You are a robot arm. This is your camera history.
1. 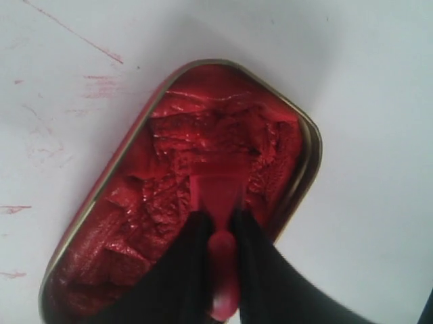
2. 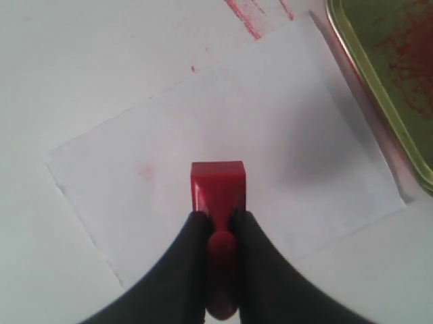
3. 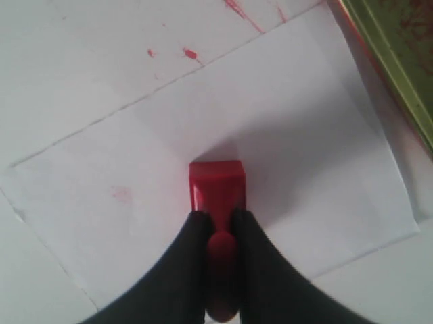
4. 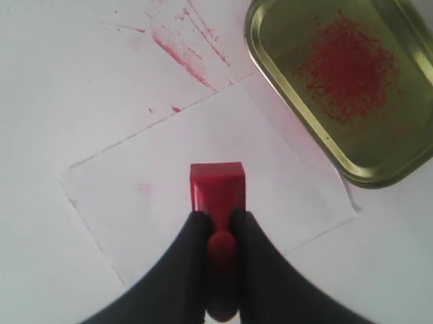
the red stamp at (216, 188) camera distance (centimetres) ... 11.2
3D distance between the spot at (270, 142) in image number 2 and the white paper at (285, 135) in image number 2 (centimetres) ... 0.8
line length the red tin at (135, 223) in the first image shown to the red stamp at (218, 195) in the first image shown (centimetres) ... 4.3
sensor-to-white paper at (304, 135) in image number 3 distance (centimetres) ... 13.5
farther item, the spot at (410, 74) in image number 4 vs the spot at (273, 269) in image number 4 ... spot at (410, 74) in image number 4
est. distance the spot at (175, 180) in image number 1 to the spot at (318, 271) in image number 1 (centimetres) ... 12.5
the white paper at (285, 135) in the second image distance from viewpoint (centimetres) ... 16.4
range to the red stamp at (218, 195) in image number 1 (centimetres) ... 10.6
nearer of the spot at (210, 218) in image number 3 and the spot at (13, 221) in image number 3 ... spot at (210, 218) in image number 3
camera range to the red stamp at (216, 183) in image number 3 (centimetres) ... 11.1
